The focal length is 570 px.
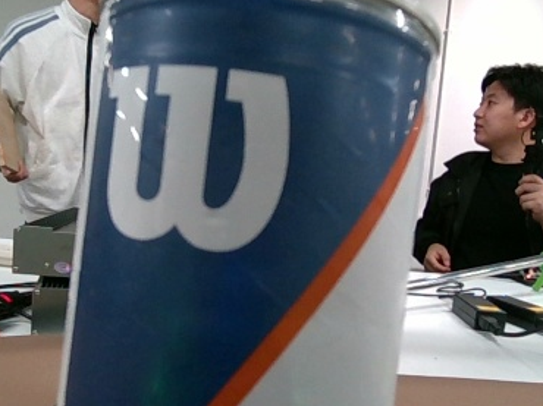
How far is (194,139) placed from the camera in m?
0.095

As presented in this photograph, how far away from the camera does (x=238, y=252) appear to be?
94mm

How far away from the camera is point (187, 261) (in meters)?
0.095

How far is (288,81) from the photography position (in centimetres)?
9.5

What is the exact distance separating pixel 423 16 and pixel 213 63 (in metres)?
0.041

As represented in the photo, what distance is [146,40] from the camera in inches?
3.93

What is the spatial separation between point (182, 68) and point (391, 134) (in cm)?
3.8

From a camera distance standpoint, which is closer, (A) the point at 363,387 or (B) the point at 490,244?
(A) the point at 363,387

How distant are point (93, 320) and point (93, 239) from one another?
15mm

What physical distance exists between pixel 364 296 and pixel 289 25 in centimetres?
4.9

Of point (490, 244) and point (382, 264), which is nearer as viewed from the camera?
point (382, 264)

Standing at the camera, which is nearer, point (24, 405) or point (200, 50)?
point (200, 50)

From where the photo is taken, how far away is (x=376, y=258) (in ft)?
0.338

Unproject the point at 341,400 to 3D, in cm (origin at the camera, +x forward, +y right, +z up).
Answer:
(10.0, 1.2, -3.5)

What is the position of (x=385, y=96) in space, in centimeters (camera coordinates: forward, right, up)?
(10.2, 2.0, 1.9)

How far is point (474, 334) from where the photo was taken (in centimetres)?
78.6

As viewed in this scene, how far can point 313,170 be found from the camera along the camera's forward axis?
0.316ft

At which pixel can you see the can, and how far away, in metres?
(241, 280), 0.094 metres
